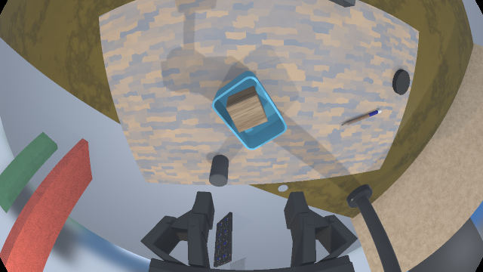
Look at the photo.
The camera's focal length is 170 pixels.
**how far forward along the gripper's axis is the cap @ 401,81 relative to the finger tips
(1) 598 millimeters (2) 267 millimeters (3) 399 millimeters (4) 178 millimeters**
(4) 178 millimeters

**How much more forward travel do the fingers need to be level with the pen @ 362,117?
(1) 360 millimeters (2) 179 millimeters (3) 254 millimeters**
(2) 179 millimeters

**Please estimate how far the tray @ 259,131 lies ahead of the gripper tips along its pointing axis.
(1) 381 millimeters (2) 81 millimeters (3) 37 millimeters (4) 176 millimeters**
(4) 176 millimeters

**State whether the tray @ 259,131 appears left or right of the gripper.
(1) left (2) right**
(2) right

